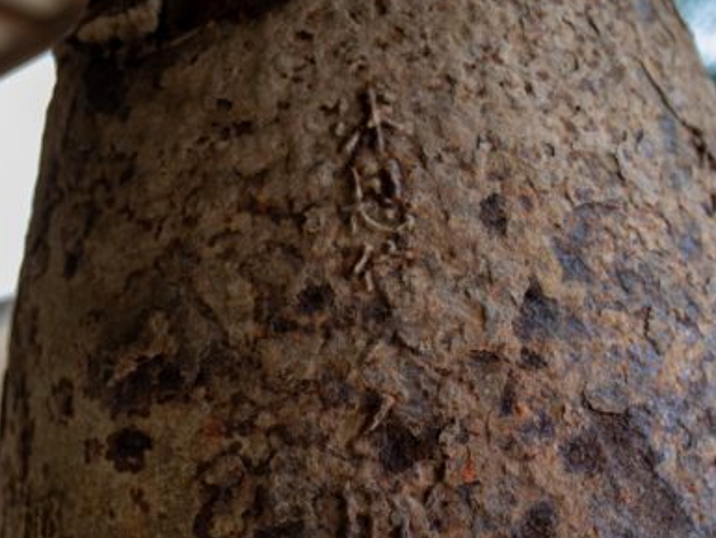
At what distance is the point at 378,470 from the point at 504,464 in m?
0.05

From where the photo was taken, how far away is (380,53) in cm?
71

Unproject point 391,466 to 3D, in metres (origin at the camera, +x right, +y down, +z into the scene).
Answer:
(0.01, 0.08, 0.64)

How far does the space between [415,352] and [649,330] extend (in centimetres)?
10

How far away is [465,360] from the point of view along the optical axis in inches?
25.6

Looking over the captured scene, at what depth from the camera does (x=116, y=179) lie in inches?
28.7

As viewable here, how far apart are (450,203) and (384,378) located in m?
0.08

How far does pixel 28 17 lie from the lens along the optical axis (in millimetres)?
3663

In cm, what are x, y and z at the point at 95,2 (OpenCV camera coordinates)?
(-12, -13, 80)

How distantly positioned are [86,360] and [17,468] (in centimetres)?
8

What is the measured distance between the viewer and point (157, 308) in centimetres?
68

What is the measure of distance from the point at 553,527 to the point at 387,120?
180 millimetres

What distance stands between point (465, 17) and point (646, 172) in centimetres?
10

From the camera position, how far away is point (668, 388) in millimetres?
672

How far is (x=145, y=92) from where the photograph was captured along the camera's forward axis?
0.74 metres

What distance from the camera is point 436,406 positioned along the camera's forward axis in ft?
2.11

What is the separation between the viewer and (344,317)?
656 mm

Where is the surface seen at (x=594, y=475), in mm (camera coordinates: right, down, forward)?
(92, 80, 648)
